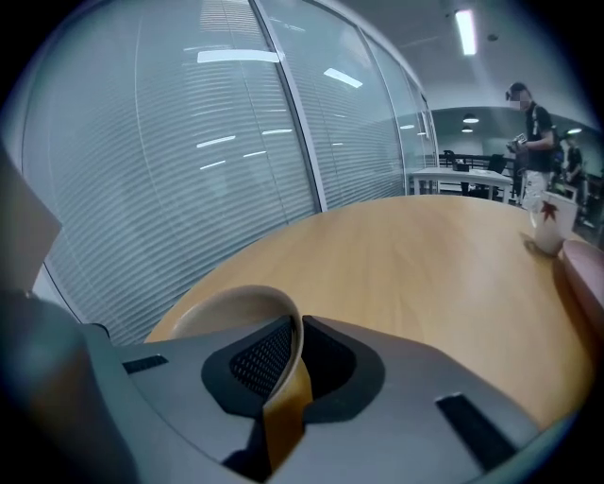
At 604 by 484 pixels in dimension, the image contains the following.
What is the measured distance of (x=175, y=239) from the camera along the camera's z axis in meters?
0.349

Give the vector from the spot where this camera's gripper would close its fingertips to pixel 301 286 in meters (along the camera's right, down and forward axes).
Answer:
(0.009, 0.005, 0.086)

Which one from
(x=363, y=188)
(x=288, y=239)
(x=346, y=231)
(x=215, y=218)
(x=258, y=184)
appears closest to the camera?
(x=346, y=231)

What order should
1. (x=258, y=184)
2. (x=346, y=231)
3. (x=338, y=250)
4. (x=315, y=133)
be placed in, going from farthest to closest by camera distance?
1. (x=315, y=133)
2. (x=258, y=184)
3. (x=346, y=231)
4. (x=338, y=250)

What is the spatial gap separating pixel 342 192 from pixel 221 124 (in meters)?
0.593

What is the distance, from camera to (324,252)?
10.26 inches

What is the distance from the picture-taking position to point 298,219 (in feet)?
1.922

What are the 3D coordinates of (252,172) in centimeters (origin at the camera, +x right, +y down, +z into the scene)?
(-16.0, -24.5, 43.9)

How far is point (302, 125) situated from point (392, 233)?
0.518 m

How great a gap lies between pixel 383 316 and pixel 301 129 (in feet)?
2.063

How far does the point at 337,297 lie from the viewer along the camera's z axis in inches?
6.25

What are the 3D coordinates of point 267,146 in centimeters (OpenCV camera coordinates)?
(-11.5, -34.8, 44.1)

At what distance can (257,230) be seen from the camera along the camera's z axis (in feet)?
1.627

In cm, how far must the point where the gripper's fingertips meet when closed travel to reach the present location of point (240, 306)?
5.9

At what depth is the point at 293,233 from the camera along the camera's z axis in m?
0.407

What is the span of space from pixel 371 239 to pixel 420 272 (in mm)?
119

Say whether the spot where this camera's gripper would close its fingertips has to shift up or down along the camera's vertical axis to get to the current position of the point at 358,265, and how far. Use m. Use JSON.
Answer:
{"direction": "up", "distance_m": 0.023}

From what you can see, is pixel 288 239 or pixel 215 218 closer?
pixel 288 239

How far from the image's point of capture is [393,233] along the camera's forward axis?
25.5 cm

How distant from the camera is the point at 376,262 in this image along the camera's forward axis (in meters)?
0.194

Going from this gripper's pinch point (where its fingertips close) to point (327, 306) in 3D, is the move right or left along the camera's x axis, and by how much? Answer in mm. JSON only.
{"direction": "right", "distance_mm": 37}

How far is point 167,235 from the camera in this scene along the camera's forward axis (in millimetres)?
334

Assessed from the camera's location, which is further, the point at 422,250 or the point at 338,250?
the point at 338,250

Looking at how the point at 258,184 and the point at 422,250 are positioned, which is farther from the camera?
the point at 258,184

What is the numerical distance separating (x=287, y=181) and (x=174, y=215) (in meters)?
0.402

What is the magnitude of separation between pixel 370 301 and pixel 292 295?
97 mm

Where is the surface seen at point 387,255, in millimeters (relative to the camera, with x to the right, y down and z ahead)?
(134, 16, 199)
